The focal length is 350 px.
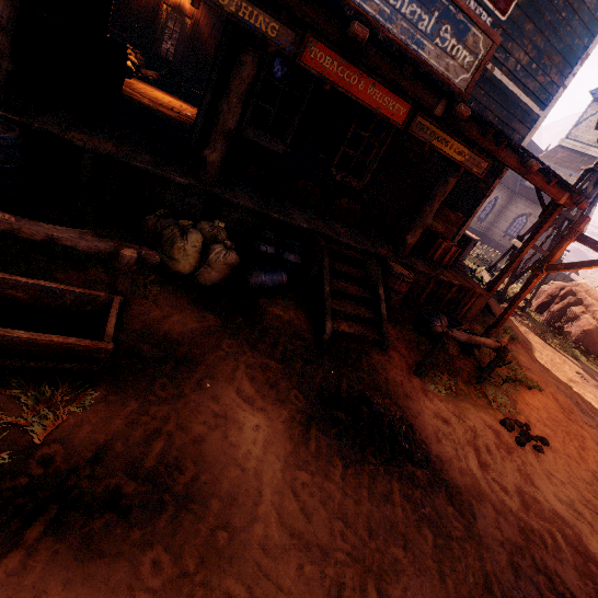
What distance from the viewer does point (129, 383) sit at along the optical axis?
3.16 m

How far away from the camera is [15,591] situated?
6.18 ft

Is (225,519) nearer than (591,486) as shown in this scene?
Yes

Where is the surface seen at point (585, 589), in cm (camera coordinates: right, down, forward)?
(288, 292, 340)

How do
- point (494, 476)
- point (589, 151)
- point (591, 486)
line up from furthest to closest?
point (589, 151) → point (591, 486) → point (494, 476)

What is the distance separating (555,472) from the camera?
195 inches

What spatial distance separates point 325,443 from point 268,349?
4.43ft

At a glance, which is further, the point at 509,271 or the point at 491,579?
the point at 509,271

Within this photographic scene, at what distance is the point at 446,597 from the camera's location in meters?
2.76

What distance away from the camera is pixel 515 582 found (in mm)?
3148

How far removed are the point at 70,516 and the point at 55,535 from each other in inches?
4.3

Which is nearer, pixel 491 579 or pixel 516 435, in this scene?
pixel 491 579

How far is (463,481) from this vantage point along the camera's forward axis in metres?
3.96

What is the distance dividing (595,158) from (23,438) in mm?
34646

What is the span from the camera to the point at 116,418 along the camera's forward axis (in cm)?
283

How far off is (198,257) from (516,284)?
20.3 meters

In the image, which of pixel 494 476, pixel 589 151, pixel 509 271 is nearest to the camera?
pixel 494 476

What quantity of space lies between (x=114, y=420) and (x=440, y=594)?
291 centimetres

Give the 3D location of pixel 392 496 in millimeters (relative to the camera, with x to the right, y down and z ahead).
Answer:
(909, 1898, 3348)

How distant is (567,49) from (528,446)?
27.5 feet

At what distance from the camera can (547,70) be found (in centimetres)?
742

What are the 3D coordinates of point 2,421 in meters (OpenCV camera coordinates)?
(-1.82, 0.75, 2.30)

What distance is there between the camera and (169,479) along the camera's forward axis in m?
2.63
